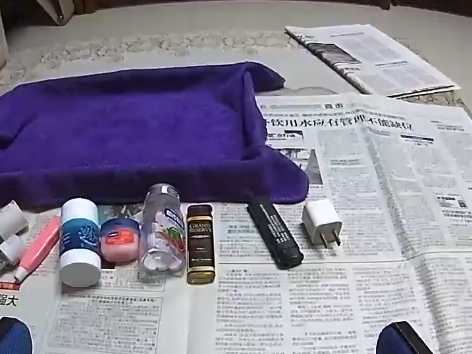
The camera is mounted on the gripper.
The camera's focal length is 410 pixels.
Q1. A list of the two items meant to run from right to left was accidentally written left to right. Which item heads that mistaken list, the pink tube or the brown jar?
A1. the pink tube

Q2. Moving leftward in the image from the black bar, is the gripper heading away from or toward the white bottle seen at (x=79, y=241)?
A2. toward

Q3. Someone faces the lens and wants the brown jar. Starting from the black bar, which way should they reach, their left or right?
A3. right

Q4. Sharing only one half of the picture, left or right, which half would mostly show the red tin seen at (x=120, y=239)?
A4. left

Q5. If the arm reached for the image centre instead of the white charger, which way would it be off from the white charger, right or left?
A5. left

Q6. Would a leftward swipe starting at the white charger, as seen by the camera, head toward the white bottle seen at (x=79, y=241)?
A6. yes

